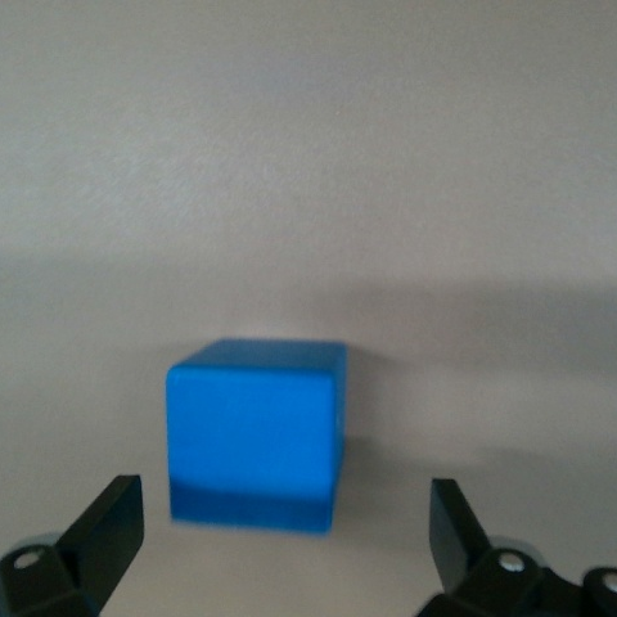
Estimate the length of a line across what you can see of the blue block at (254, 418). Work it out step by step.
True span ≈ 6.1 cm
Opposite edges: (252, 527), (257, 339)
Apparent span = √((257 − 252)² + (527 − 339)²) = 188 px
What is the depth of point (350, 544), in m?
0.193
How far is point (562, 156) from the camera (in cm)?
16.6
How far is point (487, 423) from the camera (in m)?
0.181
